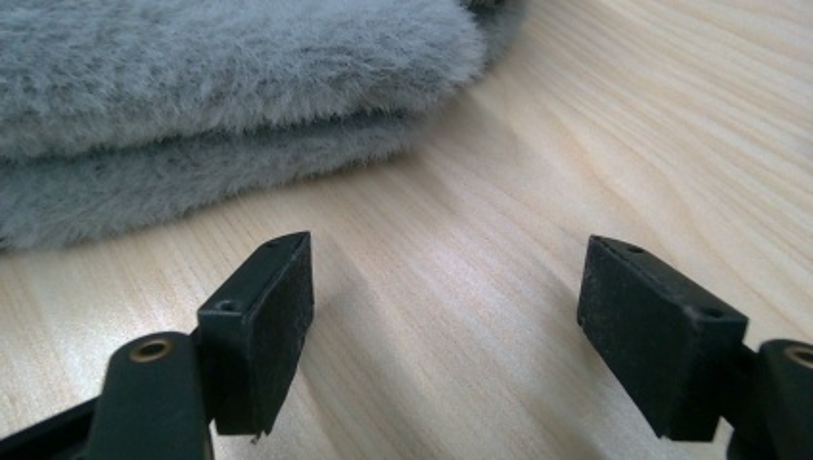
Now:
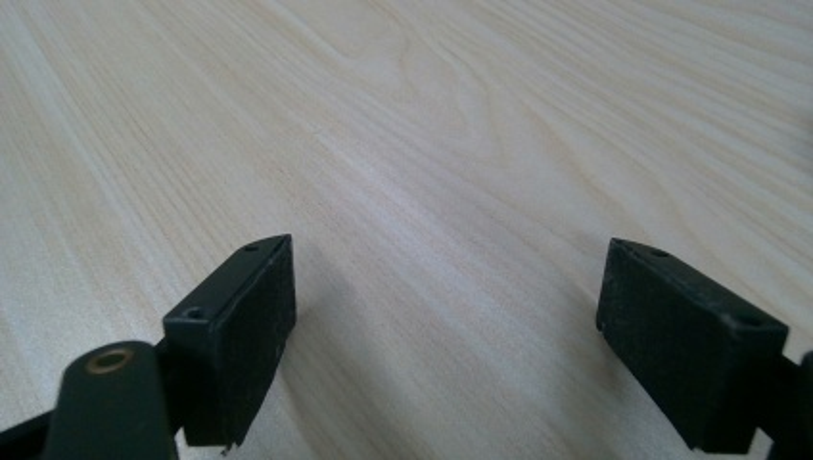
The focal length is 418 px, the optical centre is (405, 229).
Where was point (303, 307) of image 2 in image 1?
[321, 300]
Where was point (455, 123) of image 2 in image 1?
[471, 120]
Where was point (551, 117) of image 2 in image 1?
[567, 117]
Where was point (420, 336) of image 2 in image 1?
[430, 328]
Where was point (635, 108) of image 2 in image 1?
[652, 109]
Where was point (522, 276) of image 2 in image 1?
[532, 274]
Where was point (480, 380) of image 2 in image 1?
[487, 372]
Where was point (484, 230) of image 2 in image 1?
[496, 227]
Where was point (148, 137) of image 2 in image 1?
hidden
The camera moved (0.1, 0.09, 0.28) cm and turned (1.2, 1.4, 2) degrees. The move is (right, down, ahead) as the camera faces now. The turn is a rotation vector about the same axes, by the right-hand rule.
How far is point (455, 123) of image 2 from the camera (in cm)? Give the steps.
Same point in image 1: (471, 120)
Lens distortion: small
Without the rotation = (471, 120) rotated by (-1.2, -1.4, -2) degrees = (457, 128)
Shift in y = 128 - 123 = 5 px, too small to triangulate
Depth ≈ 13.7 cm
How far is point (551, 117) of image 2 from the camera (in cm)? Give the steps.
Same point in image 1: (567, 117)
Lens distortion: small
Without the rotation = (567, 117) rotated by (-1.2, -1.4, -2) degrees = (551, 122)
Shift in y = 122 - 117 = 5 px, too small to triangulate
Depth ≈ 13.8 cm
